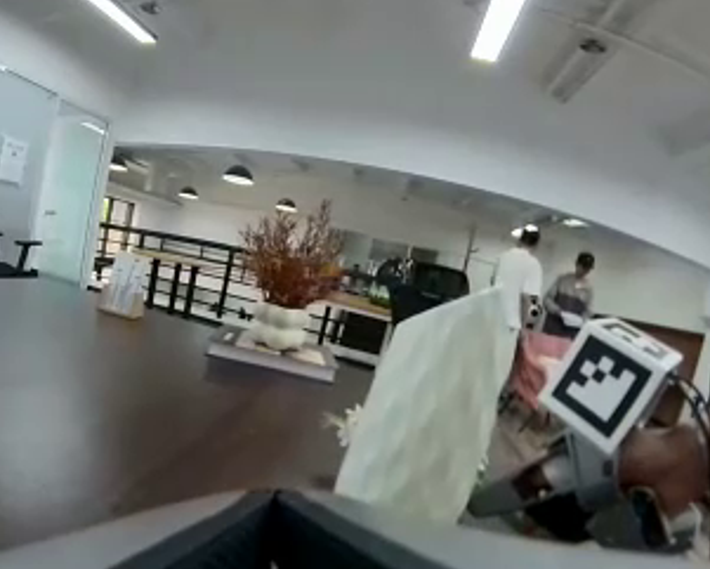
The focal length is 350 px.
[INFO] foreground pick, the point at column 3, row 180 vs the point at column 109, row 293: the point at column 109, row 293
[INFO] the vase at column 432, row 400 z-depth: 164 mm
